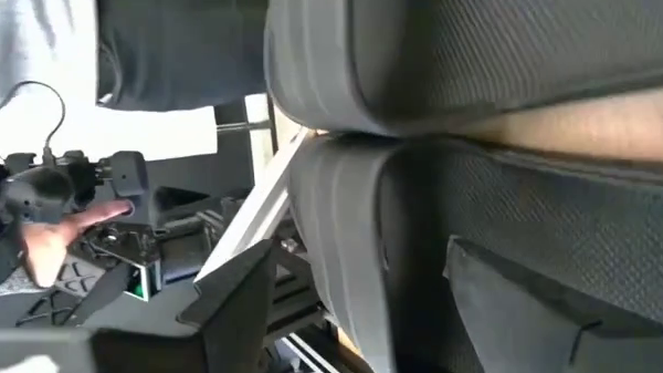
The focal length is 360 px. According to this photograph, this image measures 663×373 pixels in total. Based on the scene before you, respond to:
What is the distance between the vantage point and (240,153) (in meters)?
2.101

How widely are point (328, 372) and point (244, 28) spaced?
1.434 feet

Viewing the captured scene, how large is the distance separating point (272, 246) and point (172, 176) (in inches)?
80.44

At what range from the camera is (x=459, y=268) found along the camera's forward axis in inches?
3.78

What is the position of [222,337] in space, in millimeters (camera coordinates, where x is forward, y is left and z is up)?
(64, 20, -28)

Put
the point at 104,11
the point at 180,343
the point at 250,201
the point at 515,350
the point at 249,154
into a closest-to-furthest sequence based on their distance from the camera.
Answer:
the point at 180,343 → the point at 515,350 → the point at 250,201 → the point at 104,11 → the point at 249,154

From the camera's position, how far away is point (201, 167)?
6.603 feet

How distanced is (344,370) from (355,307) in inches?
4.08

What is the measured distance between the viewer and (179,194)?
1243 mm

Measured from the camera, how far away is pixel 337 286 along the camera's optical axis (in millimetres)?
148

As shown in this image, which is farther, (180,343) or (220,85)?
(220,85)

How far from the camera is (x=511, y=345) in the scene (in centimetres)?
7.4

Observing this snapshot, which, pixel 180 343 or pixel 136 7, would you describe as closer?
pixel 180 343

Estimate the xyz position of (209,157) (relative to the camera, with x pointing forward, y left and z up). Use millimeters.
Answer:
(2035, 700, 164)

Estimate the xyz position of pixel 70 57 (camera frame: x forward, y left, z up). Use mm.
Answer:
(422, 314, 155)

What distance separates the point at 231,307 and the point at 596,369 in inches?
2.42

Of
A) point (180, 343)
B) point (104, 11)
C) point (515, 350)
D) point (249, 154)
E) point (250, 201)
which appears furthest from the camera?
point (249, 154)

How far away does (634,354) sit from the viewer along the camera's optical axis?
0.158ft

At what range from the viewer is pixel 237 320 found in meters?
0.071

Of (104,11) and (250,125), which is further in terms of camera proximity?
(250,125)

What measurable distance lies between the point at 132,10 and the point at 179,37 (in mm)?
58

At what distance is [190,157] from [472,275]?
2.094 m

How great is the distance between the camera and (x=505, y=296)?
0.076 metres
